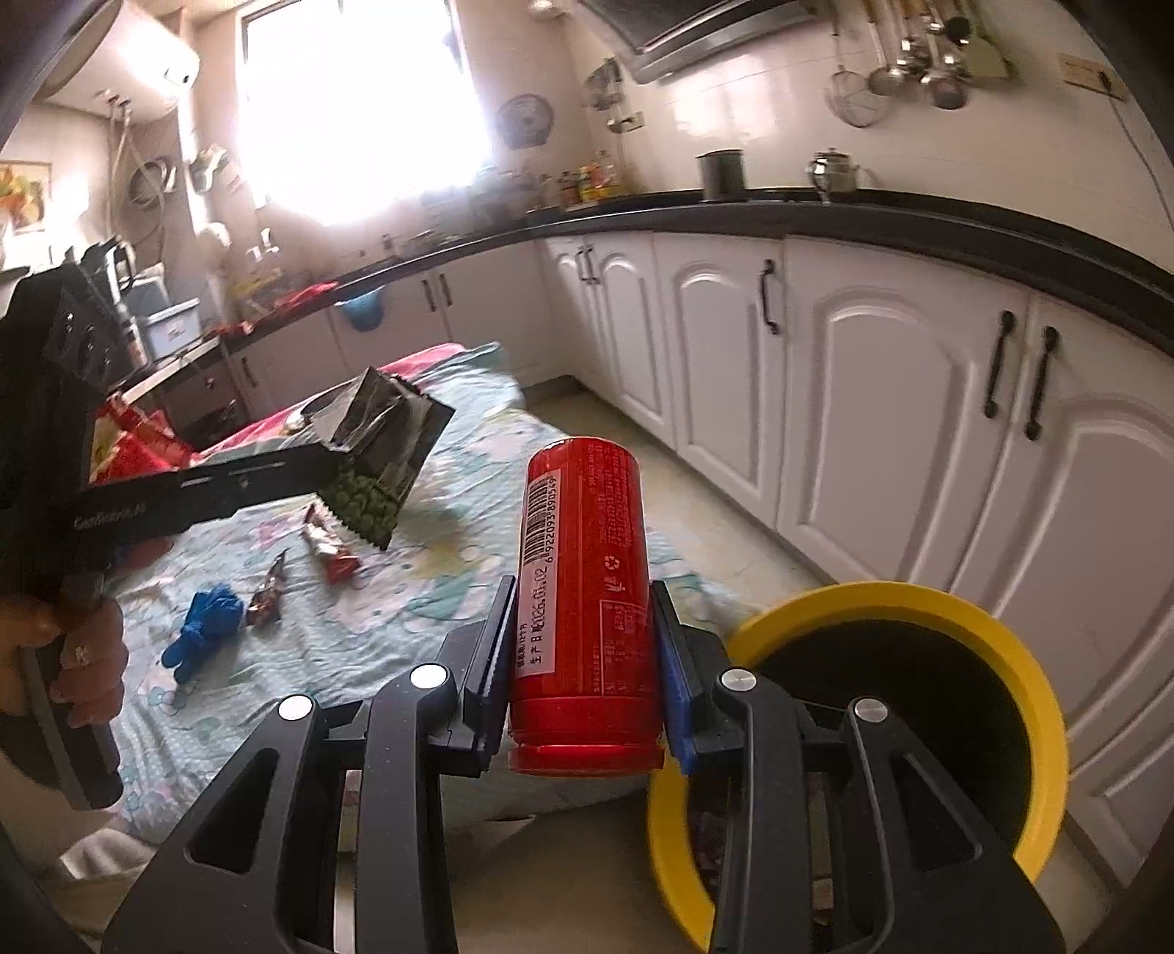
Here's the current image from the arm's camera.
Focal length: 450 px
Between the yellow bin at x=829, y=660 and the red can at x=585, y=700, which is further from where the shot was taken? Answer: the yellow bin
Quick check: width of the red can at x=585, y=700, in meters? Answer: 0.031 meters
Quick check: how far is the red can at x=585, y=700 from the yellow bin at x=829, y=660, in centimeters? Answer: 27.3 centimeters
